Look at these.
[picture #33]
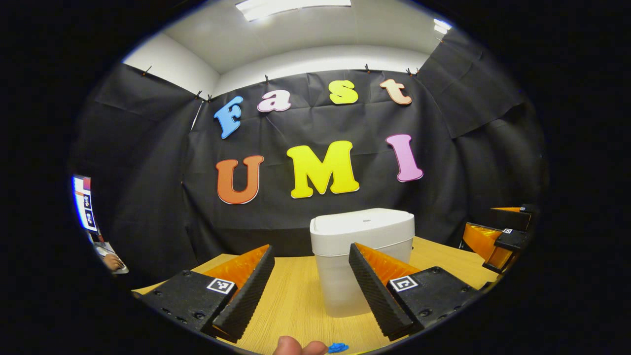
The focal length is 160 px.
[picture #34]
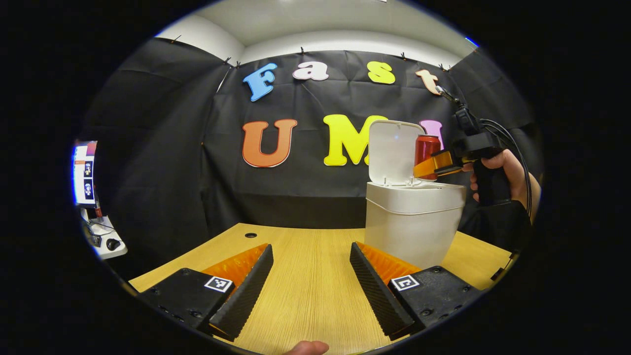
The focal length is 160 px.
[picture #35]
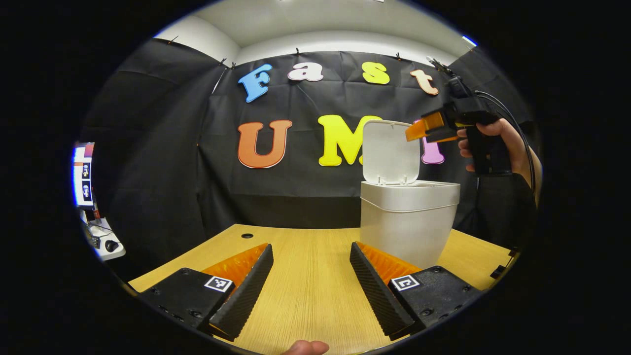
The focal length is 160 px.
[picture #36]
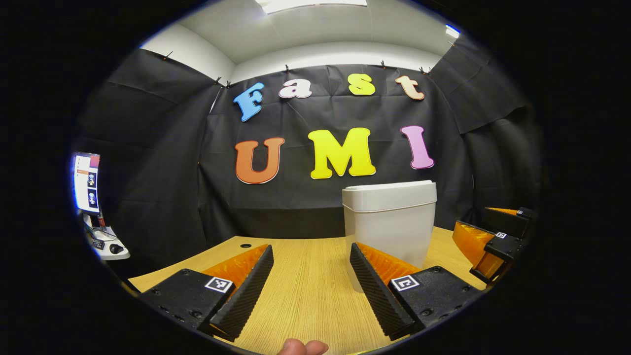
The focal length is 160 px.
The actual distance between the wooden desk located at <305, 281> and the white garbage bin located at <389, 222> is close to 11.6 in.
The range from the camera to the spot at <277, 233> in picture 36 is 29.2 in.
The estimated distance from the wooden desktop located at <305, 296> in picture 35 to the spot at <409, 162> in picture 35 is 18.5 in.
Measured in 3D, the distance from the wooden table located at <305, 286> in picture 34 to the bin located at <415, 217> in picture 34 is 11.7 in.
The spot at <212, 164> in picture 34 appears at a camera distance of 27.1 in.
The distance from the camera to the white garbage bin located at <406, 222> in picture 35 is 8.5 in.
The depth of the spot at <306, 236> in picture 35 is 24.1 in.
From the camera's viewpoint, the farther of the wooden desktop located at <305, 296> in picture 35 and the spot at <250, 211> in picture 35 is the spot at <250, 211> in picture 35.
